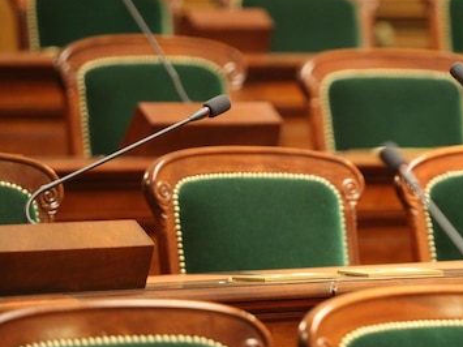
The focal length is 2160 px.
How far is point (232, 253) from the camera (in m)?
3.708
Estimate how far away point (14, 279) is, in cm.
323.1
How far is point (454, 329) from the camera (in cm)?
303.9
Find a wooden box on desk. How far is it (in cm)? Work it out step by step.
Location: (204, 129)
Edge pixels: (125, 132), (281, 123)
Span in the image = sqrt((281 - 125)^2 + (132 - 123)^2) = 156 px
Real span ≈ 29.3 cm
Depth = focal length * real span / span in the image = 2160 * 29.3 / 156 = 405.7 cm
